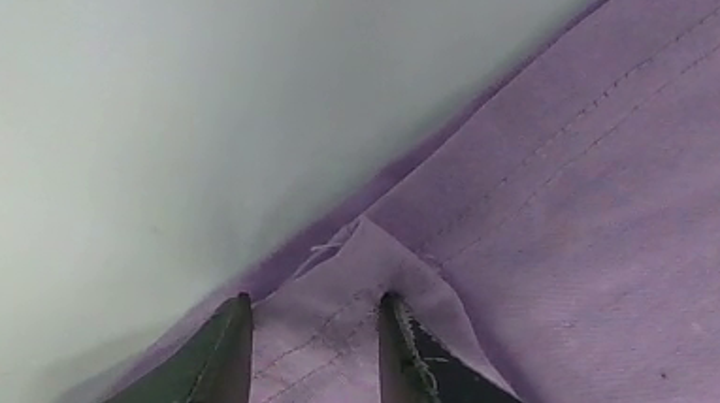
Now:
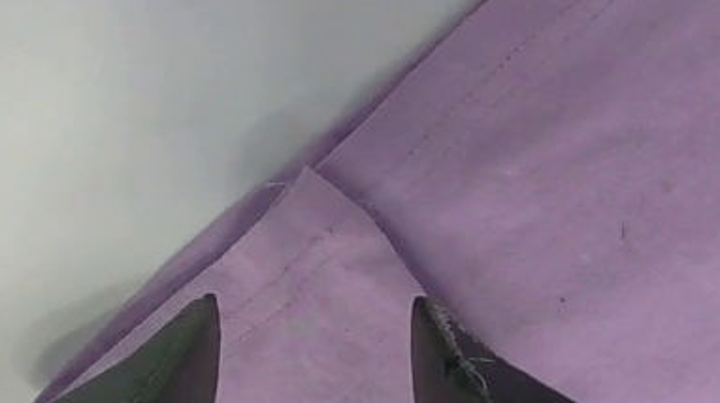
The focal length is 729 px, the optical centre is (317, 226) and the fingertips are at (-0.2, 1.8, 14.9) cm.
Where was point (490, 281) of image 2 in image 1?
[575, 349]
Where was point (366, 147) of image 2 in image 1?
[431, 189]
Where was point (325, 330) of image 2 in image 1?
[371, 390]
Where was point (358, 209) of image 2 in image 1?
[417, 258]
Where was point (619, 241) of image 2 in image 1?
out of view
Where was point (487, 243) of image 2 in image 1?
[573, 306]
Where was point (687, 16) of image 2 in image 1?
out of view
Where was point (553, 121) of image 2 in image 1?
[668, 163]
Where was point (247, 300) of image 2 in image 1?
[281, 355]
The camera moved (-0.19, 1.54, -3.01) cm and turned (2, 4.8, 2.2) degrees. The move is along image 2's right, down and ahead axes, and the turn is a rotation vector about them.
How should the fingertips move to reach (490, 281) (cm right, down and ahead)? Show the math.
In image 1: (575, 349)
Lens distortion: small
Corrected for the turn = (575, 349) rotated by (-2, -4.8, -2.2) degrees = (514, 363)
Shift in y = 363 - 281 = 82 px
Pixels from centre = 363 - 226 = 137 px
Depth = (focal length * move down - pixels from centre * move ahead) / shift = (729 * 1.54 - 137 * (-3.01)) / 82 = (1122.66 - (-412.37)) / 82 = 1535.03 / 82 = 18.7 cm
Right of the camera = (x - centre x) * depth / focal length = (490 - 317) * 18.7 / 729 = 4.4 cm
Down from the camera = (y - centre y) * depth / focal length = (281 - 226) * 18.7 / 729 = 1.4 cm
From the fingertips = (right, down, depth) - fingertips = (4.4, 1.4, 18.7) - (-0.2, 1.8, 14.9) = (4.6, -0.4, 3.8) cm
Between the fingers? no
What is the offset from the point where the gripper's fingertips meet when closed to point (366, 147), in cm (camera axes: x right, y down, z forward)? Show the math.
In image 1: (431, 189)
Lens distortion: small
Corrected for the turn = (431, 189) rotated by (-2, -4.8, -2.2) degrees = (368, 212)
Shift in y = 212 - 147 = 65 px
Pixels from centre = 212 - 226 = -14 px
Depth = (focal length * move down - pixels from centre * move ahead) / shift = (729 * 1.54 - (-14) * (-3.01)) / 65 = (1122.66 - 42.14) / 65 = 1080.52 / 65 = 16.6 cm
Right of the camera = (x - centre x) * depth / focal length = (366 - 317) * 16.6 / 729 = 1.1 cm
Down from the camera = (y - centre y) * depth / focal length = (147 - 226) * 16.6 / 729 = -1.8 cm
From the fingertips = (right, down, depth) - fingertips = (1.1, -1.8, 16.6) - (-0.2, 1.8, 14.9) = (1.3, -3.6, 1.7) cm
Between the fingers? no
